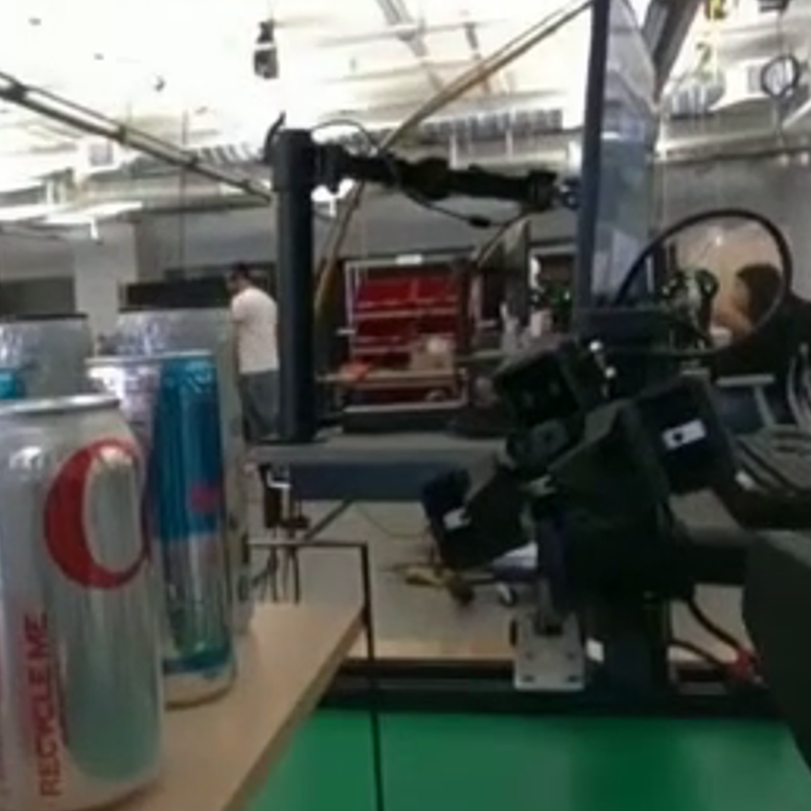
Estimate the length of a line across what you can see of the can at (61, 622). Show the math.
Actual span ≈ 12.1 cm
Opposite edges: (32, 400), (86, 808)
Apparent span = √((86 - 32)² + (808 - 400)²) = 412 px
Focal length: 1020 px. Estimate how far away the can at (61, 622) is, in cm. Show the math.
Distance from the camera = focal length · actual span / apparent span = 1020 · 12.1 / 412 = 30.0 cm
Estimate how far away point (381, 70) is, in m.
4.63
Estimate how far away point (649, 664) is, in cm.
71.6
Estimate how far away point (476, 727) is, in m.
0.70
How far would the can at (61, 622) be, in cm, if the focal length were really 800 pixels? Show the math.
Distance from the camera = focal length · actual span / apparent span = 800 · 12.1 / 412 = 23.5 cm
